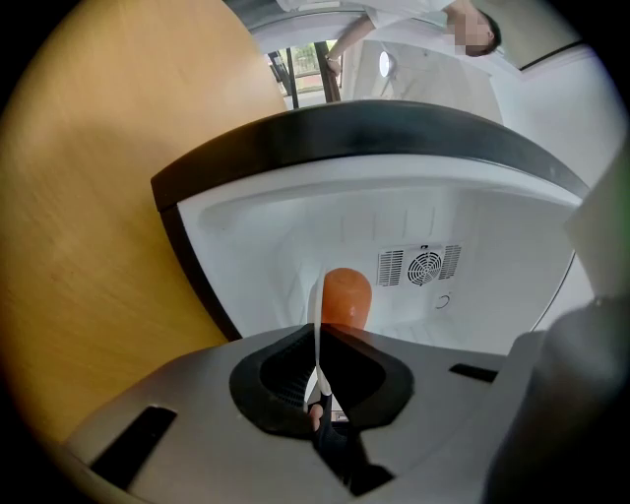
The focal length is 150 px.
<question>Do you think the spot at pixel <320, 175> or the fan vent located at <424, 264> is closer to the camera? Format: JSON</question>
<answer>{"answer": "spot at pixel <320, 175>"}</answer>
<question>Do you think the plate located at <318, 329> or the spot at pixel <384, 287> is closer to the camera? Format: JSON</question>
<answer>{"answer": "plate located at <318, 329>"}</answer>
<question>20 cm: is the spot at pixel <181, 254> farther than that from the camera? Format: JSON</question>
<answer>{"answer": false}</answer>
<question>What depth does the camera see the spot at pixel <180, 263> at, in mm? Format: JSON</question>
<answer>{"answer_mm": 73}</answer>
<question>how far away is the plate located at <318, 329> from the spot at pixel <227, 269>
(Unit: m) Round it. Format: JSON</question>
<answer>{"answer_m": 0.07}</answer>
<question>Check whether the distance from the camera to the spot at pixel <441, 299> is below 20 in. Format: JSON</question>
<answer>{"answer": true}</answer>
